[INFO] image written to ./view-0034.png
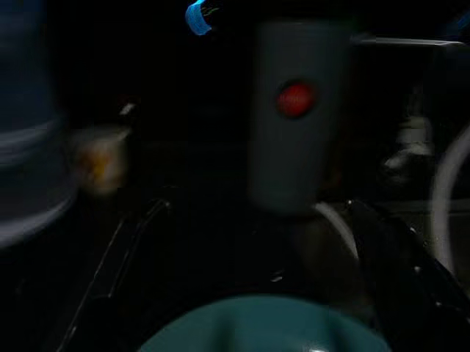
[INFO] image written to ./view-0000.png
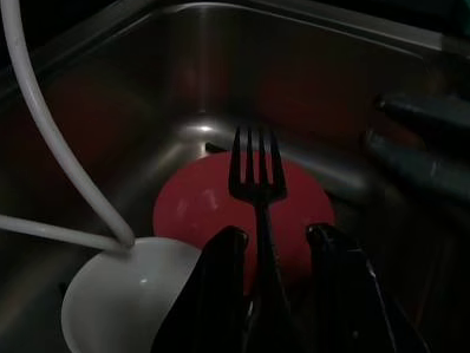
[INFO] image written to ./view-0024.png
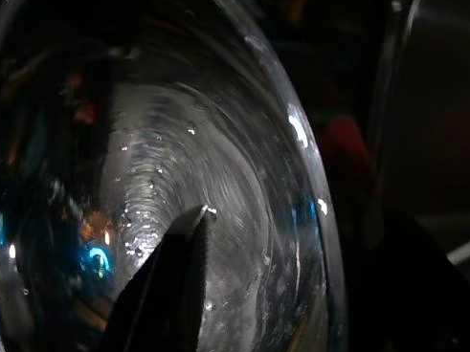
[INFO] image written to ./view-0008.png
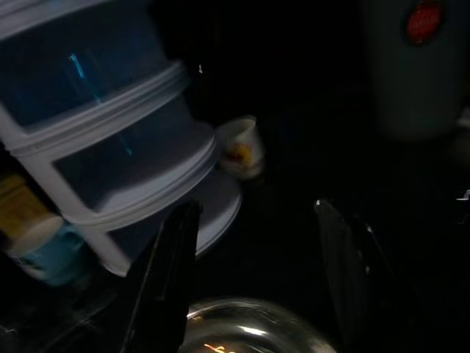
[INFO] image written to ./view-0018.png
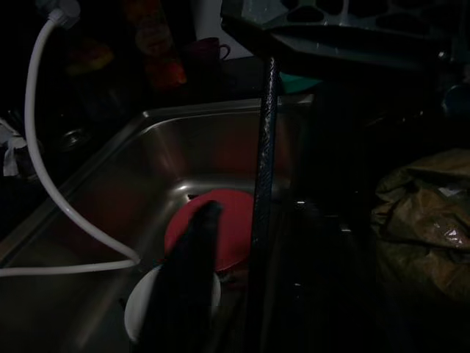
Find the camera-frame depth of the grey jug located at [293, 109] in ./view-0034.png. 36.7 centimeters
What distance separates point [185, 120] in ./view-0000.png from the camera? 60.6 centimeters
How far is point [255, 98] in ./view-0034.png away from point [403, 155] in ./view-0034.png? 30.2 centimeters
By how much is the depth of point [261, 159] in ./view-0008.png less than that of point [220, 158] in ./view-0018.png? 13.7 centimeters
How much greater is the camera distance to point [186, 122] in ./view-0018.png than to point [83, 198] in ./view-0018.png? 12.9 centimeters
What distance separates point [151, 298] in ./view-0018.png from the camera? 6.9 centimeters
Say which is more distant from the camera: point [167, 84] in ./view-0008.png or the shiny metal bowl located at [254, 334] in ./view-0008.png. point [167, 84] in ./view-0008.png
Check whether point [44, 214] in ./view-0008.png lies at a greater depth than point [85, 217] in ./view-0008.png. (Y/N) Y
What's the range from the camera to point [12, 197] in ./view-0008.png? 48.3 centimeters
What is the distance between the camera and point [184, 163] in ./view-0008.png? 38.8 centimeters
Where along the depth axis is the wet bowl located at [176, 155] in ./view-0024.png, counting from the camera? 15.2 centimeters
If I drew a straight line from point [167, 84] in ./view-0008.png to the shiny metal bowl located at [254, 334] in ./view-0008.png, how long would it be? 27.2 centimeters
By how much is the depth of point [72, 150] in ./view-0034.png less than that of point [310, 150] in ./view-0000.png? 20.1 centimeters
